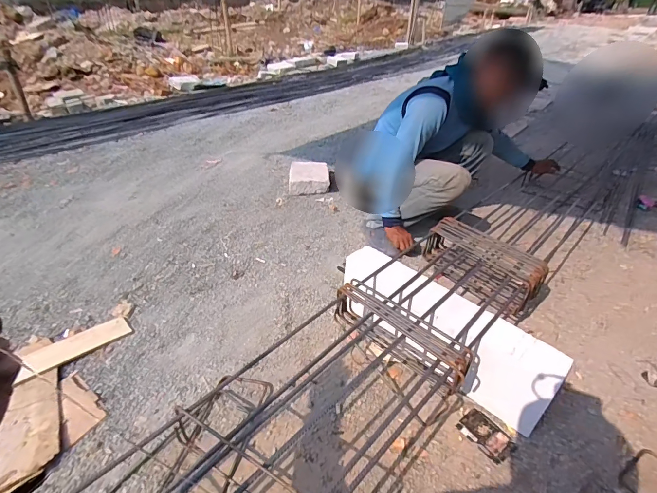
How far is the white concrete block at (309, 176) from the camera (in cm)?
180.7
